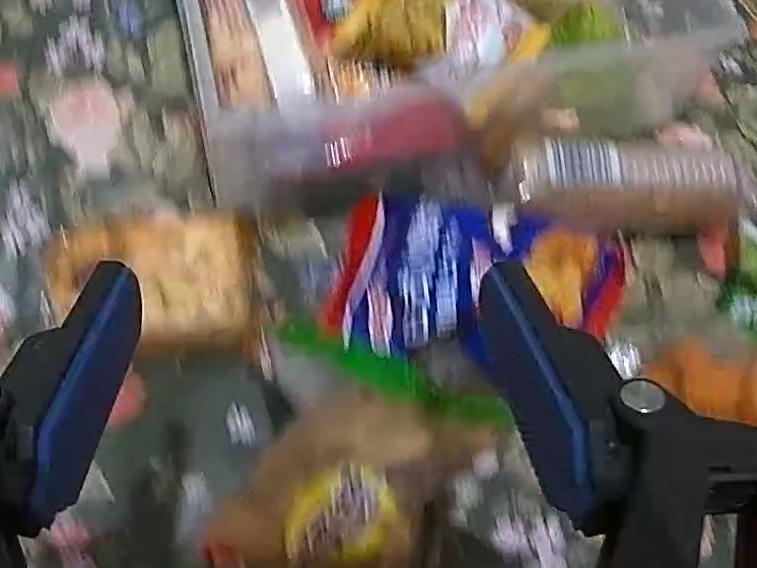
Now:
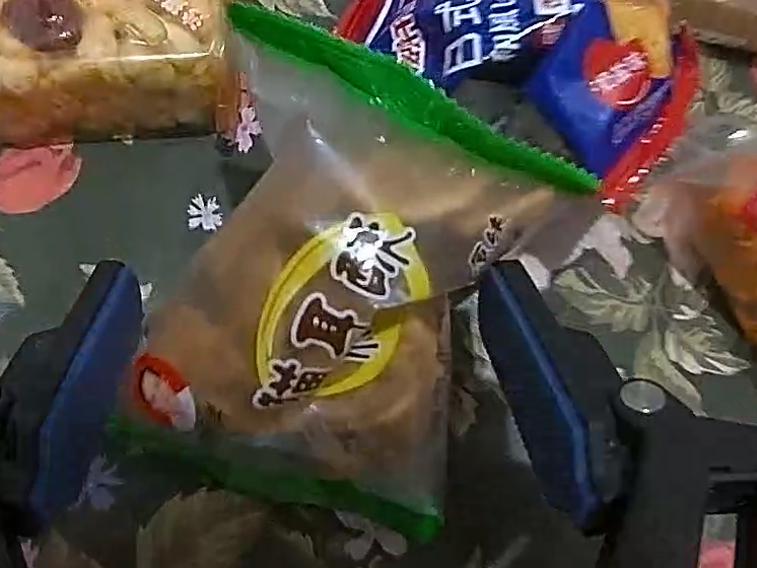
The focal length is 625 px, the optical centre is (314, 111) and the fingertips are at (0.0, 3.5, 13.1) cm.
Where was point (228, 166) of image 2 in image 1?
[256, 378]
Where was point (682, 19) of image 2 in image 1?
[620, 232]
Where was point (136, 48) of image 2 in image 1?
[180, 313]
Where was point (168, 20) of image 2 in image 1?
[203, 289]
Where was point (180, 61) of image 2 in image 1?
[215, 325]
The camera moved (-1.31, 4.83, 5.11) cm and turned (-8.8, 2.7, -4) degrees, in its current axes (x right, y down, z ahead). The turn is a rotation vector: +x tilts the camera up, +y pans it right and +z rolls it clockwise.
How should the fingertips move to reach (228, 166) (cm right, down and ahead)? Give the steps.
Same point in image 1: (256, 378)
Lens distortion: too large to triangulate
Depth by eye ~ 16.4 cm
Right of the camera = (x - centre x) * depth / focal length = (228 - 314) * 16.4 / 625 = -2.3 cm
Down from the camera = (y - centre y) * depth / focal length = (166 - 111) * 16.4 / 625 = 1.4 cm
From the fingertips = (right, down, depth) - fingertips = (-2.3, 1.4, 16.4) - (0.0, 3.5, 13.1) = (-2.3, -2.1, 3.3) cm
Would the fingertips close on that exact spot? no
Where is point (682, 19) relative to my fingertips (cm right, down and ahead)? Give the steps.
Same point in image 1: (620, 232)
Lens distortion: too large to triangulate
Depth by eye ~ 18.5 cm
Right of the camera ~ 12.6 cm
Down from the camera ~ -3.1 cm
From the fingertips = (right, down, depth) - fingertips = (12.6, -3.1, 18.5) - (0.0, 3.5, 13.1) = (12.6, -6.6, 5.4) cm
Would the fingertips close on that exact spot? no
